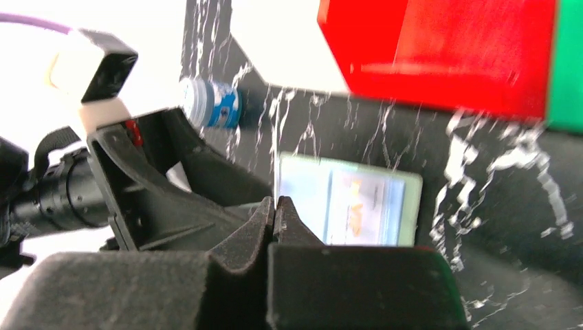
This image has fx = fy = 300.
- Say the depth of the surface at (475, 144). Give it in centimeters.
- 18.7 cm
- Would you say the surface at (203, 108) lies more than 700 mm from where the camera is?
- no
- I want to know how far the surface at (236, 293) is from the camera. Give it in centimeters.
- 4.9 cm
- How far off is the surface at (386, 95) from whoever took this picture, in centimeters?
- 20.8 cm
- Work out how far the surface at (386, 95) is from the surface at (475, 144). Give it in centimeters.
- 6.5 cm
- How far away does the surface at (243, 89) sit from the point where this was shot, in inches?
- 16.3 in
